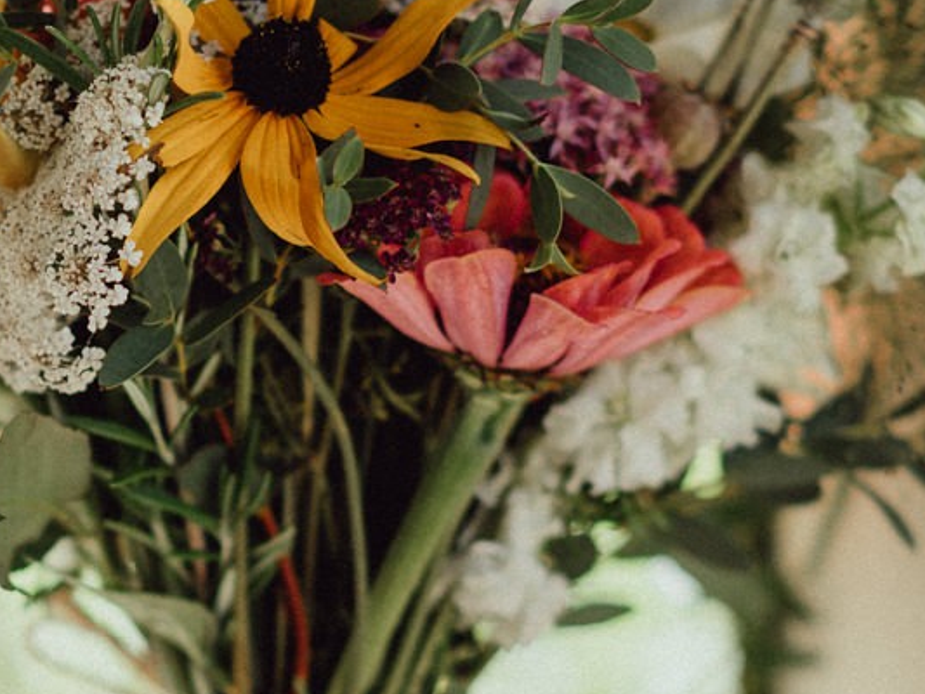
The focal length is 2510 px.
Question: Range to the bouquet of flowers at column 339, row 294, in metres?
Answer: 0.577 m

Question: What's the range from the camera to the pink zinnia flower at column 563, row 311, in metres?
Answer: 0.519 m

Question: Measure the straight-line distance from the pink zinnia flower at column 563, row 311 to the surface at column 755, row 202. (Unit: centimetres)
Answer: 8.0 cm

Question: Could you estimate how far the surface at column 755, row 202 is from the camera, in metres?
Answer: 0.576 m

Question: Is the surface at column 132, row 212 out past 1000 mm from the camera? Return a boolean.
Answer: False

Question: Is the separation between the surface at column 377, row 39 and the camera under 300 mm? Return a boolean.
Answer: False

